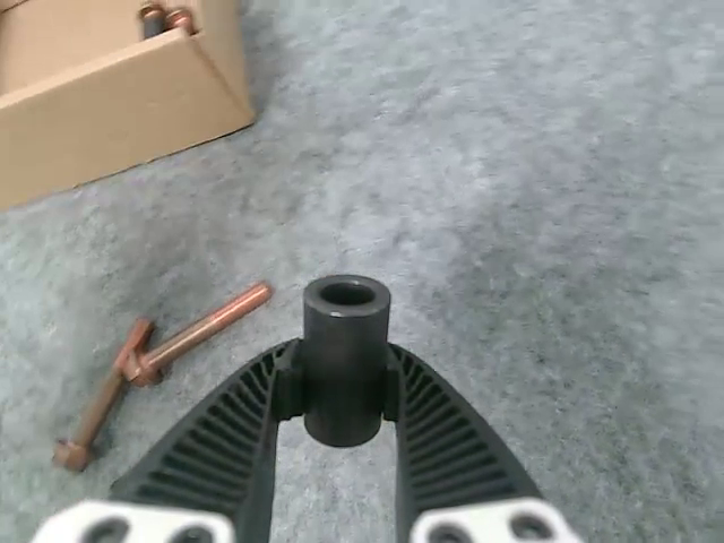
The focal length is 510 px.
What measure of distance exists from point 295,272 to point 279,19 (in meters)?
0.164

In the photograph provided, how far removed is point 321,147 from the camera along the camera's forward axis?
26.9 centimetres

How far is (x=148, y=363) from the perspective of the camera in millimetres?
235

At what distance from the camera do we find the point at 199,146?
28.9 cm

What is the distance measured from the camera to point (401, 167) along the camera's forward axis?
0.252 meters

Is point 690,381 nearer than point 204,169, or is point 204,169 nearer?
point 690,381

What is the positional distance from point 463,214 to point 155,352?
6.10 inches

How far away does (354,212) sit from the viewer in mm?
250

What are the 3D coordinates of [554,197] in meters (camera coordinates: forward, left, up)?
(0.228, -0.088, 0.030)

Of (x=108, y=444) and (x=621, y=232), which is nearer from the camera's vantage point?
(x=621, y=232)

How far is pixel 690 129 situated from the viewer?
223 millimetres

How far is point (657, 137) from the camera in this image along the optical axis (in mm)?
225

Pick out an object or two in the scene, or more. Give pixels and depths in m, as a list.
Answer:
- sleeve (345, 339): 0.111 m

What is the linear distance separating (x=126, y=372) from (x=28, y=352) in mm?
74

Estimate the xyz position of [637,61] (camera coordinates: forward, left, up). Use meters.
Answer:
(0.240, -0.131, 0.095)

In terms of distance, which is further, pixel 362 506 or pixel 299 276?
pixel 299 276

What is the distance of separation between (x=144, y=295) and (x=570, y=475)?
21.0 centimetres

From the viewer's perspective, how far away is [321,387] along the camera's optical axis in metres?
0.118
